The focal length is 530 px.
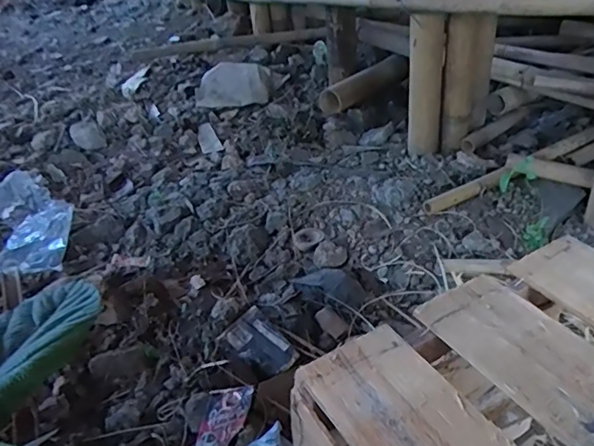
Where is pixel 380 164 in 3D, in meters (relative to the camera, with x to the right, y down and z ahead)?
(0.222, -0.156, 1.391)

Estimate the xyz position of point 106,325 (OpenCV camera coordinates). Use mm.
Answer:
(-362, 195, 1021)

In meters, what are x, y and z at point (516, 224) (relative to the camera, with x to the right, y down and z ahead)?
(0.498, 0.003, 1.178)

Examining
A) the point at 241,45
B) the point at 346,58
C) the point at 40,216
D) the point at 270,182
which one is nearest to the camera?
the point at 40,216

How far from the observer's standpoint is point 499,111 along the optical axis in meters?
1.458

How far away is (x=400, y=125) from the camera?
62.38 inches

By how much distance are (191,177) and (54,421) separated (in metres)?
0.733

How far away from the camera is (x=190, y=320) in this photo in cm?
103.3

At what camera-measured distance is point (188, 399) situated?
0.882 meters

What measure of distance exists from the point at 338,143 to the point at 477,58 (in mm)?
426

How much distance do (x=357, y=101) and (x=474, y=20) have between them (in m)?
0.480

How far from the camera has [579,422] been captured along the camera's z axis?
36.9 centimetres

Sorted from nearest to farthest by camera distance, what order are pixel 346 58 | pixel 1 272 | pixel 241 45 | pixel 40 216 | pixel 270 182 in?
pixel 1 272
pixel 40 216
pixel 270 182
pixel 346 58
pixel 241 45

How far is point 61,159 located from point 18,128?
301mm

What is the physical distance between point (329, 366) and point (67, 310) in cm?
30.4

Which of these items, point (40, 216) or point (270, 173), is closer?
point (40, 216)

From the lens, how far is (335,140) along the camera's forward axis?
150.0 cm

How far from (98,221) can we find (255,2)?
1066mm

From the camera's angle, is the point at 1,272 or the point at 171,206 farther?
the point at 171,206

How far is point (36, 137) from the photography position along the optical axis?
166.0cm

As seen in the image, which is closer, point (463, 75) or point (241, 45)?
point (463, 75)

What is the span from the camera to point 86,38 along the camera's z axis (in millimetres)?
2656

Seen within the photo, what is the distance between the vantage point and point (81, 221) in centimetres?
129.9
